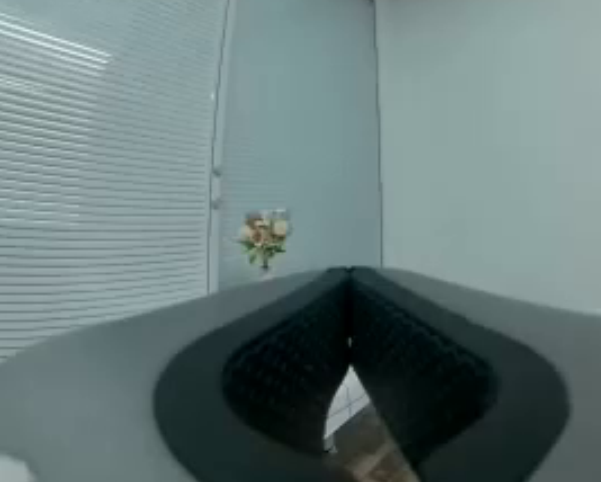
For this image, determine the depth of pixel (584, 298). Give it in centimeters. 140.3
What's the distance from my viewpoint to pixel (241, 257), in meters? 1.284
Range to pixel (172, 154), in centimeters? 104.1
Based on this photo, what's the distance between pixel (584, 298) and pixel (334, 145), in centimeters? 146.2
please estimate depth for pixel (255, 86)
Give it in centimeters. 122.8
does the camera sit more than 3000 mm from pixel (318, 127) no
